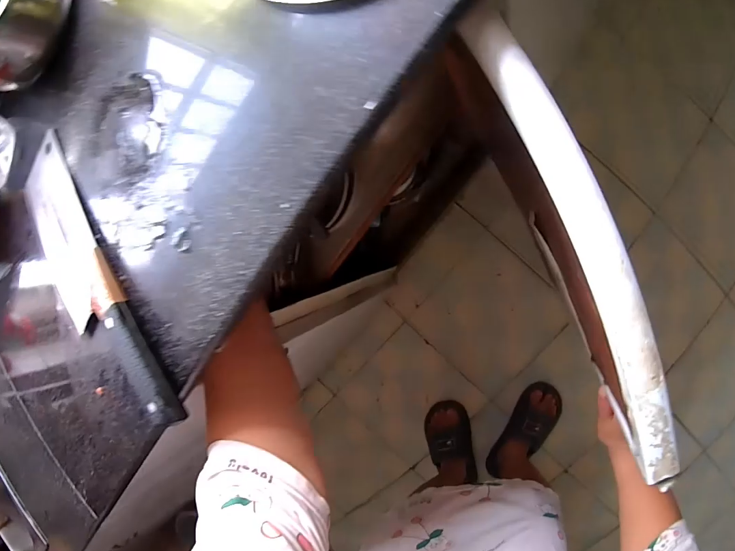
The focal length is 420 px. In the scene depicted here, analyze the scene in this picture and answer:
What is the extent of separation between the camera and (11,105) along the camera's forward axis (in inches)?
13.17

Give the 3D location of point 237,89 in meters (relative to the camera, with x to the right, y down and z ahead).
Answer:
(-0.075, -0.108, 0.218)

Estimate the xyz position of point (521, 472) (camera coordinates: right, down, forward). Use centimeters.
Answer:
(34.9, 44.1, 81.8)

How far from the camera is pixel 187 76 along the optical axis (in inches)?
9.05

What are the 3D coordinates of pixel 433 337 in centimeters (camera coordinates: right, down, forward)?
(15.9, 15.1, 99.9)

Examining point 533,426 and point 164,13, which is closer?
point 164,13

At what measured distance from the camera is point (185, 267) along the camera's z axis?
0.799 feet

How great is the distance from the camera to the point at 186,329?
250mm

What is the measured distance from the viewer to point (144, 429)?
10.96 inches

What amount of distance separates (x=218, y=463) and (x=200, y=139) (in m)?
0.242

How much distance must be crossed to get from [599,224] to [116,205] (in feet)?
1.020

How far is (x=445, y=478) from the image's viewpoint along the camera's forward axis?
37.38 inches

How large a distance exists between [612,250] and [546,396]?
2.681 ft

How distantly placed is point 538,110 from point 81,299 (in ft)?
1.130

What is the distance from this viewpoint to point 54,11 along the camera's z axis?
0.252 m

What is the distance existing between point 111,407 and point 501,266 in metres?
0.814

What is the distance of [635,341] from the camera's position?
19.5cm

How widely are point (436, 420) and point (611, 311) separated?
83.4 centimetres

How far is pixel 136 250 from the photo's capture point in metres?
0.258
